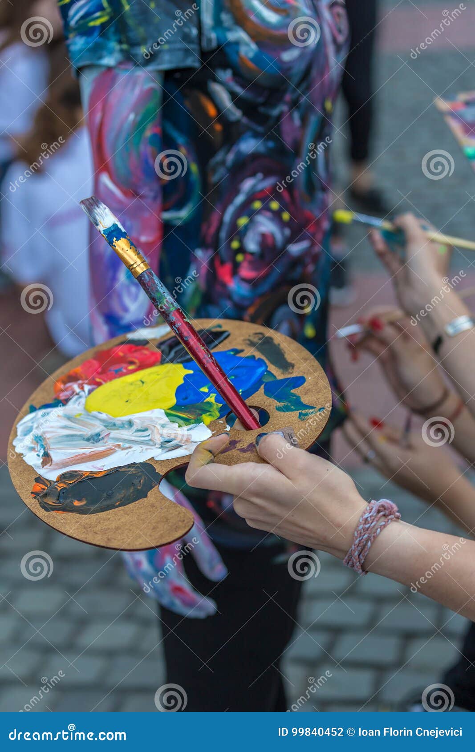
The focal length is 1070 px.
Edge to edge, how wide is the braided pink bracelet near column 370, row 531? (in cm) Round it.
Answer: 2 centimeters
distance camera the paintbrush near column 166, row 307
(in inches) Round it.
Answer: 33 inches
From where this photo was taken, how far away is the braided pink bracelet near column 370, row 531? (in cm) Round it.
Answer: 83 centimeters
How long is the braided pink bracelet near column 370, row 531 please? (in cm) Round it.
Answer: 6 centimeters
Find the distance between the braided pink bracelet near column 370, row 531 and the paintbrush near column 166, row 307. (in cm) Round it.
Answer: 24 centimeters
